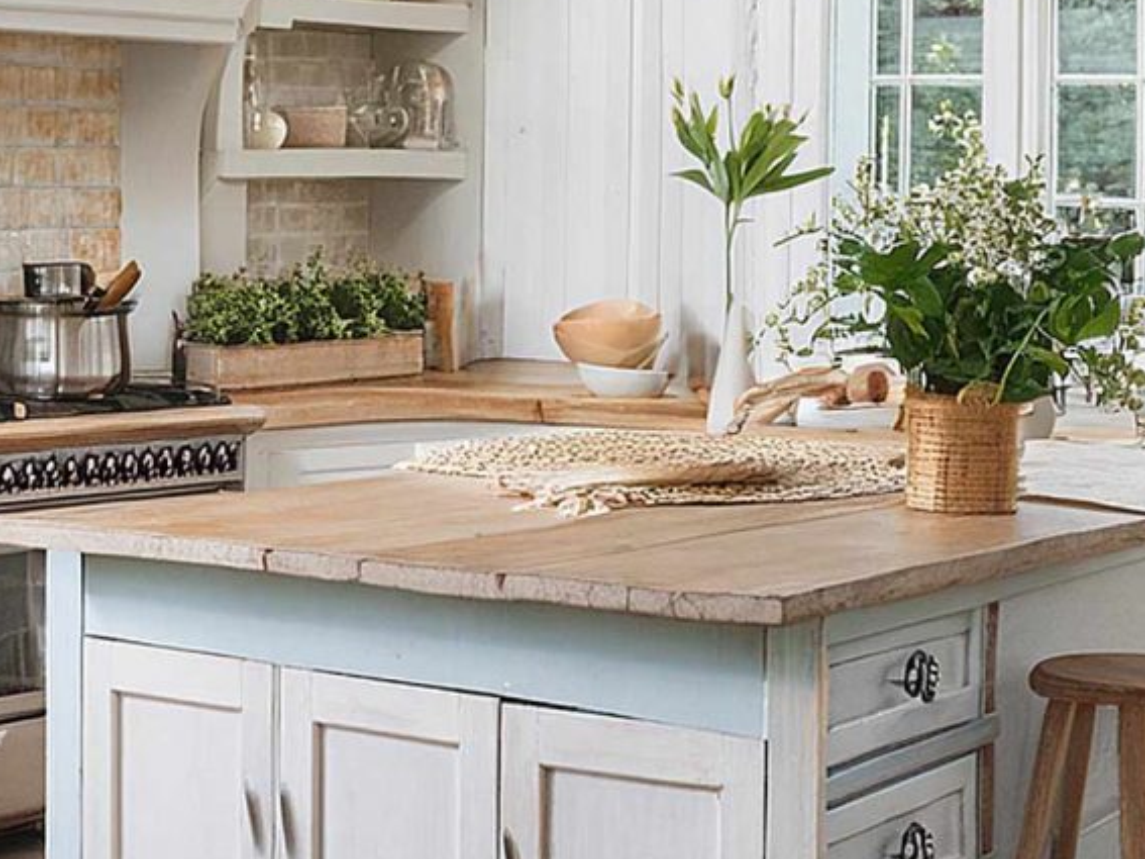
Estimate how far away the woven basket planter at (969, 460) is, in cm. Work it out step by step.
Opposite edges: (967, 392), (967, 516)
True span: about 19.9 cm
Span in the image = 516 - 392 = 124 px
Focal length: about 2650 px
Distance = focal length * true span / span in the image = 2650 * 19.9 / 124 = 425.3 cm
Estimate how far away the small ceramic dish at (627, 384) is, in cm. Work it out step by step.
Opposite edges: (578, 379), (668, 385)
True span: about 23.8 cm
Span in the image = sqrt((668 - 578)^2 + (385 - 379)^2) = 90 px
Distance = focal length * true span / span in the image = 2650 * 23.8 / 90 = 700.8 cm
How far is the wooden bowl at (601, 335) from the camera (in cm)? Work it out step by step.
Opposite edges: (552, 328), (662, 338)
True span: about 30.2 cm
Span in the image = sqrt((662 - 552)^2 + (338 - 328)^2) = 110 px
Distance = focal length * true span / span in the image = 2650 * 30.2 / 110 = 727.5 cm
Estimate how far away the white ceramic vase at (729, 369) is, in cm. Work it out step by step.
Opposite edges: (741, 304), (716, 435)
True span: about 33.7 cm
Span in the image = sqrt((741 - 716)^2 + (435 - 304)^2) = 133 px
Distance = focal length * true span / span in the image = 2650 * 33.7 / 133 = 671.5 cm
